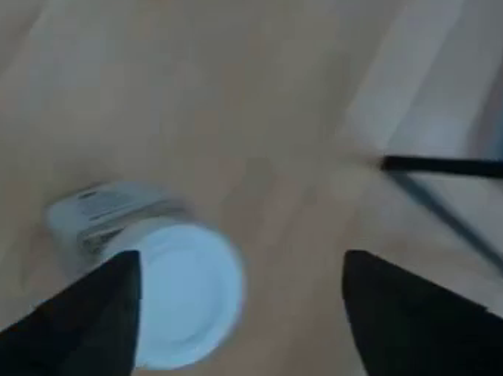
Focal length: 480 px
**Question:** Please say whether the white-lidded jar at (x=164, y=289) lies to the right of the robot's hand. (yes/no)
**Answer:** No.

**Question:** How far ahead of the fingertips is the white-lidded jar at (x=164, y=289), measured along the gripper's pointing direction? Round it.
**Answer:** 0.02m.

